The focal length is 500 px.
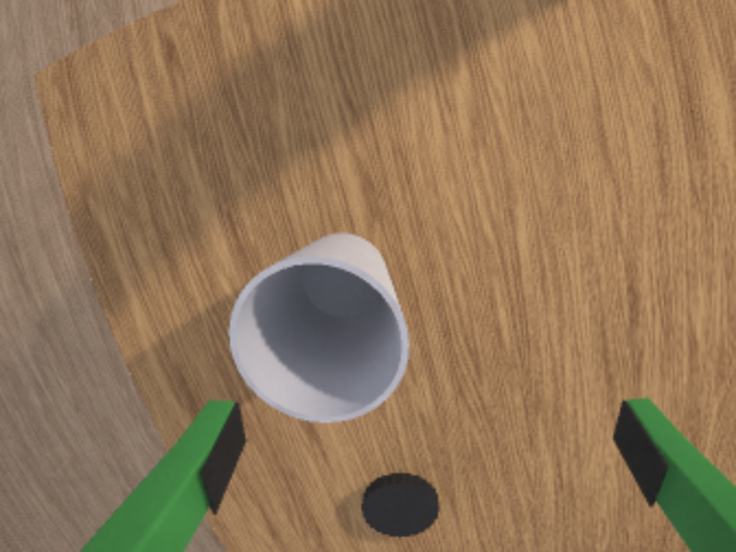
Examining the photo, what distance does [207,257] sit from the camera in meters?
0.306

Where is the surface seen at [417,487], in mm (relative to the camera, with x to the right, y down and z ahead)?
(34, 151, 334)

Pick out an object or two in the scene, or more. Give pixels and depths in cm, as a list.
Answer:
- cap [399,504]: 34.0 cm
- cup [323,331]: 28.8 cm

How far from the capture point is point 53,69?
10.81 inches

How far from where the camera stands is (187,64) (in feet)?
0.889

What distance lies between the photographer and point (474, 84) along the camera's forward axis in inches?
10.43

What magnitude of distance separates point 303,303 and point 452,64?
16.4cm

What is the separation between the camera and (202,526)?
146.2 cm

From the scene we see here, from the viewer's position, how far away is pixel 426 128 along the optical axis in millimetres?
274

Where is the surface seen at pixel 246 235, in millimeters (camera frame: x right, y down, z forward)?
(-75, -25, 300)

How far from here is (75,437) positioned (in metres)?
1.395

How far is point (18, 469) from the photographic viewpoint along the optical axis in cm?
148.4
